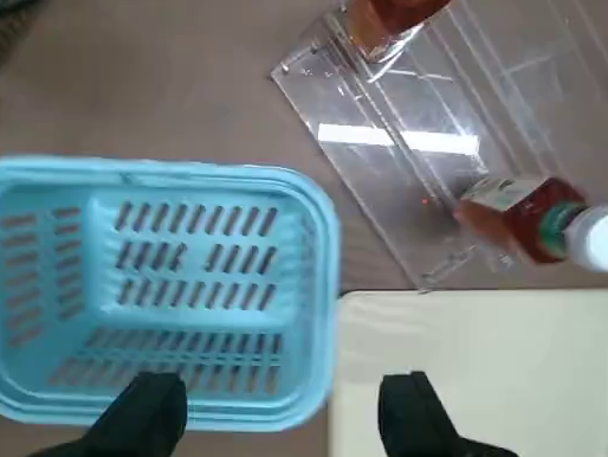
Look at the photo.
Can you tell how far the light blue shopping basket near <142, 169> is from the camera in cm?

37.3 cm from the camera.

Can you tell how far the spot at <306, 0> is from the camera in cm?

52.0 cm from the camera.

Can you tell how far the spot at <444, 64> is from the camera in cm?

52.7 cm from the camera.

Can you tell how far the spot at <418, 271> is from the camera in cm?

56.3 cm from the camera.

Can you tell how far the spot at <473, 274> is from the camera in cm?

56.2 cm from the camera.

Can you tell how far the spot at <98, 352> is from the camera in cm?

49.8 cm from the camera.

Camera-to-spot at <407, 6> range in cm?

I'd estimate 31.2 cm.

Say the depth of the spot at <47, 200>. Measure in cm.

Roughly 46.8 cm from the viewpoint.

